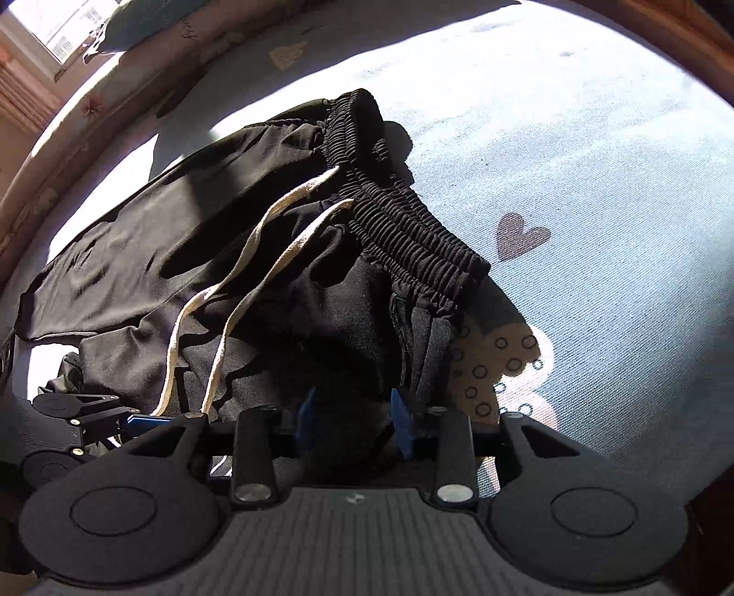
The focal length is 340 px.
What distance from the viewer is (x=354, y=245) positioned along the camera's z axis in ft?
0.764

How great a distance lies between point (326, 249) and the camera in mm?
236

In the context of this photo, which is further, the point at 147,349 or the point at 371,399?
the point at 147,349

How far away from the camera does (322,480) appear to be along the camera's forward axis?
0.623 feet

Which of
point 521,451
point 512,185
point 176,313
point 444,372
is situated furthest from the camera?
point 176,313

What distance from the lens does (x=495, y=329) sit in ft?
0.650

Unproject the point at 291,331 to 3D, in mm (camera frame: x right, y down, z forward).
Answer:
(-44, 12, 227)

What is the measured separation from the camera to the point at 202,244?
303mm

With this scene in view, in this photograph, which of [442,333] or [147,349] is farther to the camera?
[147,349]

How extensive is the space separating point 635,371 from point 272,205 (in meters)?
0.280

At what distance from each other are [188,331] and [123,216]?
1.073ft

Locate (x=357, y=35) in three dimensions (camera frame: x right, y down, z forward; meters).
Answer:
(0.001, -0.443, 0.415)

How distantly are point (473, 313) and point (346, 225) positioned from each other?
0.346ft

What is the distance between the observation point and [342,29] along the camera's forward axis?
1.471 feet

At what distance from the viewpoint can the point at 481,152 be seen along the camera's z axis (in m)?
0.250

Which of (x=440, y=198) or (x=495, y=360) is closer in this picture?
(x=495, y=360)

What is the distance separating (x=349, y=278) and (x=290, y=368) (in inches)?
2.80

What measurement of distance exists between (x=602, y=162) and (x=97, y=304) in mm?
588

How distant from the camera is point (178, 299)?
0.942ft

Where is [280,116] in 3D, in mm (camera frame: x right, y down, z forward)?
(-87, -223, 336)

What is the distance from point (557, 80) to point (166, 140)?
0.610 m

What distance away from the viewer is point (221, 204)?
12.75 inches

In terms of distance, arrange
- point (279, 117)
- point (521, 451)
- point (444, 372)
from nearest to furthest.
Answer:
point (521, 451), point (444, 372), point (279, 117)
